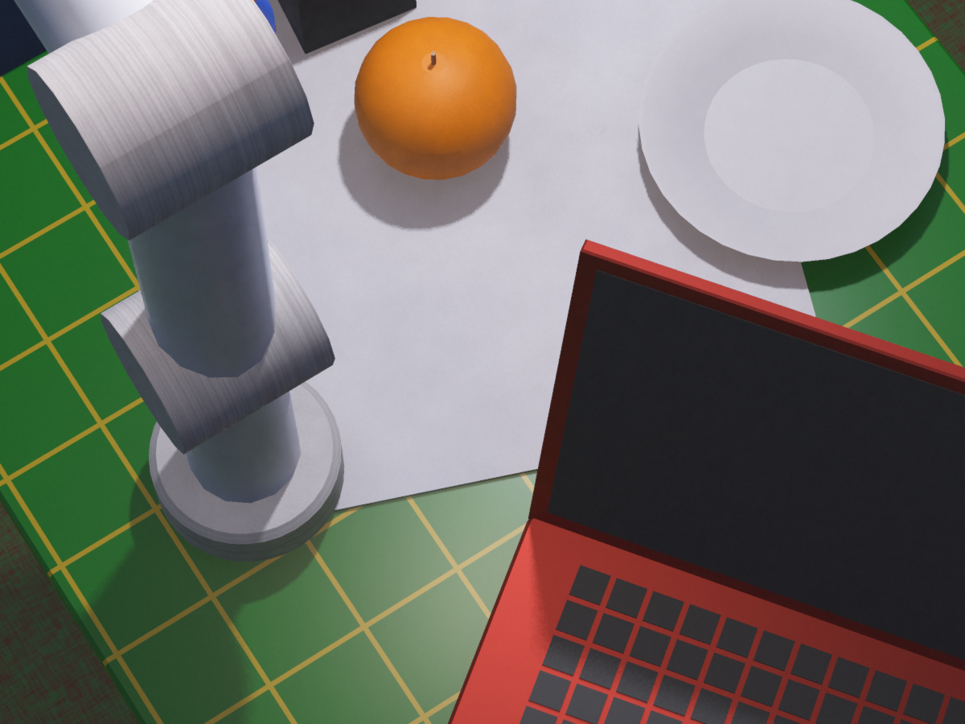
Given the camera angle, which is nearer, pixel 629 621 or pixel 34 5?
pixel 34 5

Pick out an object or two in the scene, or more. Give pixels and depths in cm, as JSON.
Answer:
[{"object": "plate", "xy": [791, 126], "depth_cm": 153.4}]

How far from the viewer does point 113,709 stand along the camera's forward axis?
2401 mm

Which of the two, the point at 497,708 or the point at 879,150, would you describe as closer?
the point at 497,708

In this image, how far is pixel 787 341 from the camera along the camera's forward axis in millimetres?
1290

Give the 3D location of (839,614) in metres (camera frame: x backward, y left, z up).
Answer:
(-1.418, -0.173, -0.122)

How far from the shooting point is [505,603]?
4.698 feet

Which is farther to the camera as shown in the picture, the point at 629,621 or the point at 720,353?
the point at 629,621

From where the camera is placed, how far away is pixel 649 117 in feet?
4.991

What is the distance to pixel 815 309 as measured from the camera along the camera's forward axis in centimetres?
150.2

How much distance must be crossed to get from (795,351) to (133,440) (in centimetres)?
36.8

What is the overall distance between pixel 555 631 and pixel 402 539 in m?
0.092

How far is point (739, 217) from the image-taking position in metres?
1.507

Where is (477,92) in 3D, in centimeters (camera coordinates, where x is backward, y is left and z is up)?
(-146.9, 0.3, 13.5)

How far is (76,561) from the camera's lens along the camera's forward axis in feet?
4.772

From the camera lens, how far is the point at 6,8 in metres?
2.214

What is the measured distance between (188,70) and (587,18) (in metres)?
0.559

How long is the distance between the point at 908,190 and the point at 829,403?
0.763ft
